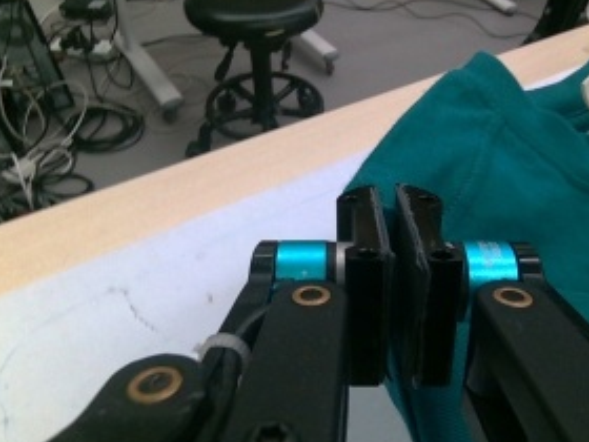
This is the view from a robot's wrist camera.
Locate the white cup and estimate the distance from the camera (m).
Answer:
I don't see the white cup anywhere in the frame.
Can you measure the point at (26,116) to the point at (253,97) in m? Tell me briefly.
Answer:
Around 0.66 m.
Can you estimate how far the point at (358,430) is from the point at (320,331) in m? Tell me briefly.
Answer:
Just about 0.18 m.
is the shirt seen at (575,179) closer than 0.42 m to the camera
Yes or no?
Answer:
Yes
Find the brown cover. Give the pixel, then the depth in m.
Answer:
I'd need a view that shows the brown cover, and this one doesn't.
